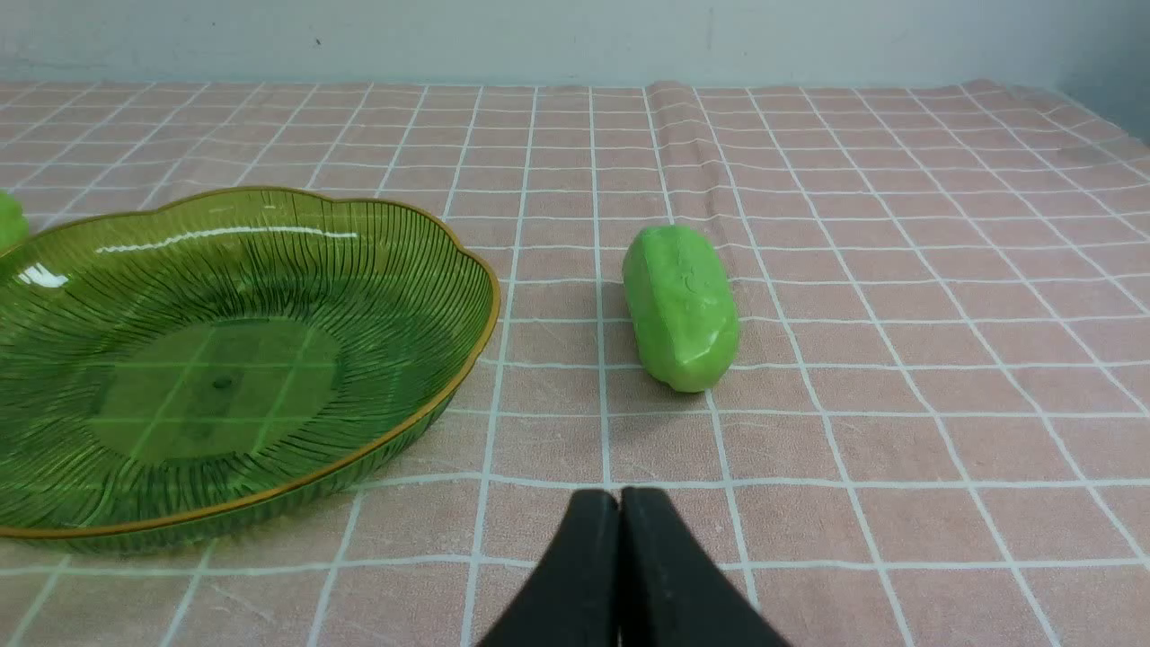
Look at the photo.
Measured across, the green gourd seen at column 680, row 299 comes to 4.6 cm.
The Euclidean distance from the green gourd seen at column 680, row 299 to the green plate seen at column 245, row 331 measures 21.6 cm.
